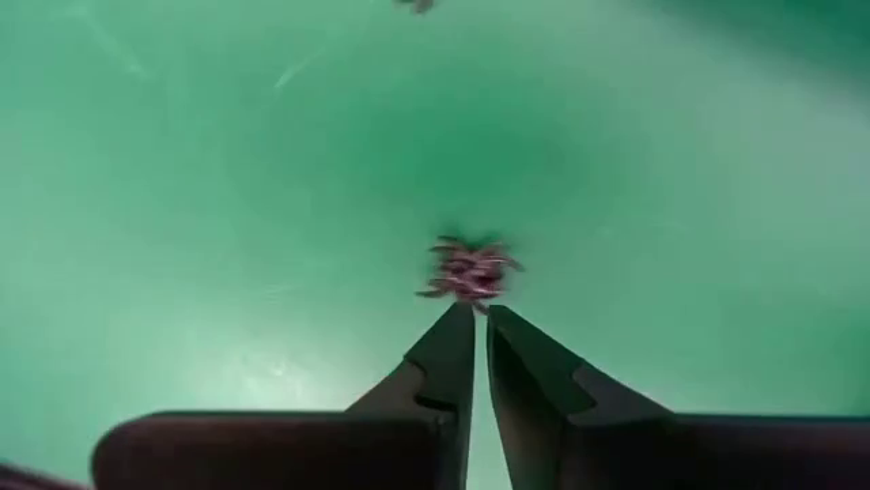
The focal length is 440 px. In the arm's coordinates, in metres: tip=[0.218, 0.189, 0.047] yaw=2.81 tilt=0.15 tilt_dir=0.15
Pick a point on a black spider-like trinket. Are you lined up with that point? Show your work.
Black spider-like trinket: pixel (469, 270)
Spot straight below the gripper: (489, 252)
Error right in the image: about -0.006 m
Error up in the image: about -0.006 m
Image right, in the arm's axes = (cos(yaw), sin(yaw)) = (cos(2.81), sin(2.81)) = (-0.946, 0.326)
Image up, in the arm's axes = (-sin(yaw), cos(yaw)) = (-0.326, -0.946)
Move = error right * image right + error up * image up = -0.006 * (-0.946, 0.326) + (-0.006) * (-0.326, -0.946) = (0.008, 0.004) m
Target = tip + move = (0.218, 0.189) + (0.008, 0.004) = (0.226, 0.193) m
Distance to move = sqrt(0.008^2 + 0.004^2) = 0.009 m
Lined up (within 0.02 m)? 0.009 < 0.02, so yes
